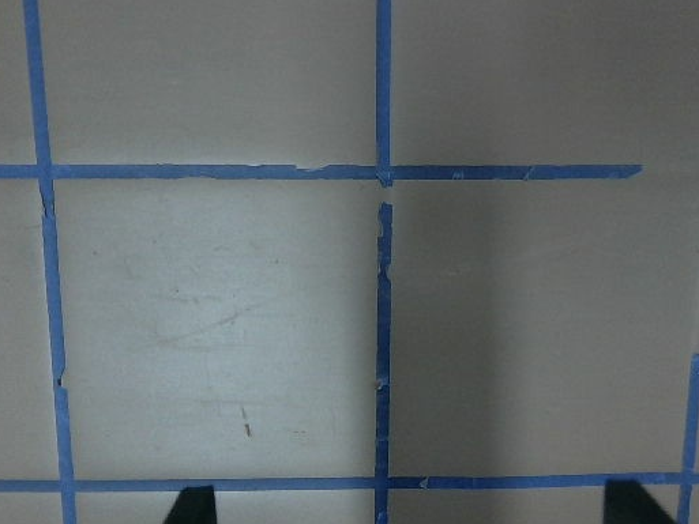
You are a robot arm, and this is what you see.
<question>If I'm looking through this camera, how far away is the point at [413, 97], in cm?</question>
<answer>44.5</answer>
<question>Estimate depth: the point at [14, 191]. In cm, please.</question>
<answer>45.1</answer>
<question>Give me the depth of the point at [76, 94]. In cm, please.</question>
<answer>44.1</answer>
<question>Estimate how far from the lens the point at [525, 320] is. In cm, please.</question>
<answer>47.1</answer>
<question>What's the depth to the point at [187, 218], in cm?</question>
<answer>45.6</answer>
